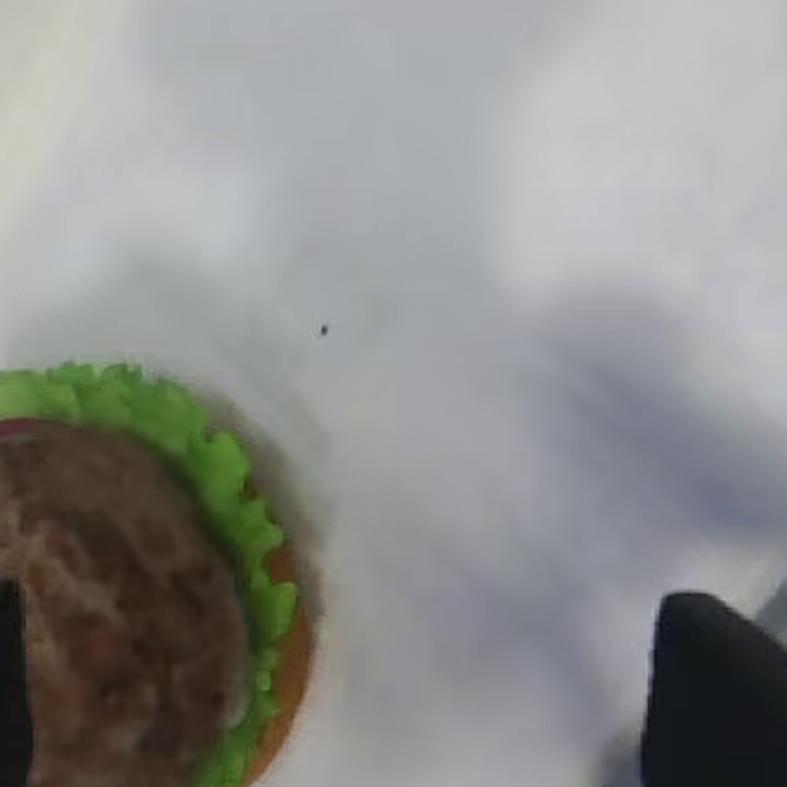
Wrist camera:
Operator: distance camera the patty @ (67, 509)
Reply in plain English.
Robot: Roughly 24.9 centimeters from the viewpoint.
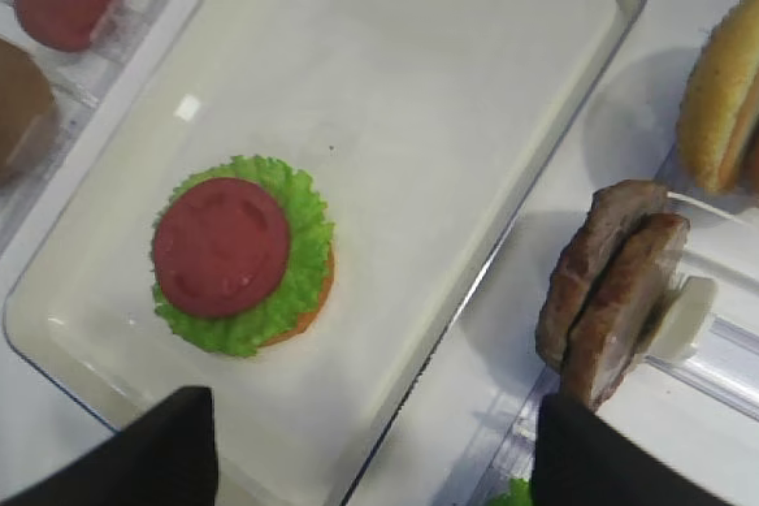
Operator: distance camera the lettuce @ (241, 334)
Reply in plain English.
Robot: Roughly 35.2 centimeters from the viewpoint.
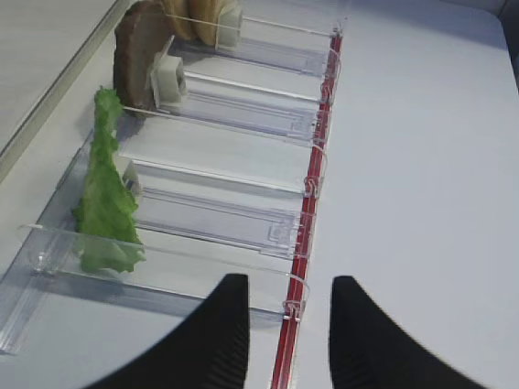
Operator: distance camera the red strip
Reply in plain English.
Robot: Roughly 29.2 centimeters from the viewpoint.
